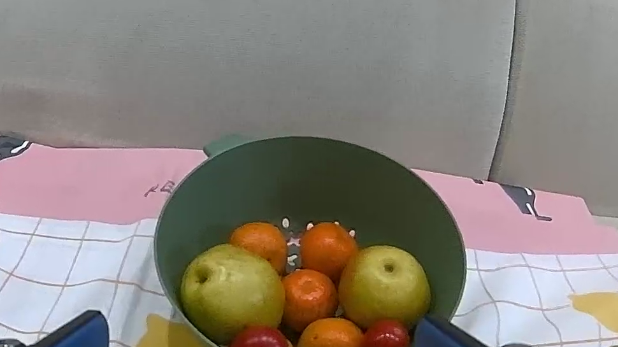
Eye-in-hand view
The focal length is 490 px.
[INFO] width across the matte yellow-green pear at (230, 290): 6.1 centimeters
[INFO] dist the round cherry tomato at (258, 345) to the matte yellow-green pear at (230, 290): 3.6 centimeters
[INFO] depth at the matte yellow-green pear at (230, 290): 27.8 centimeters
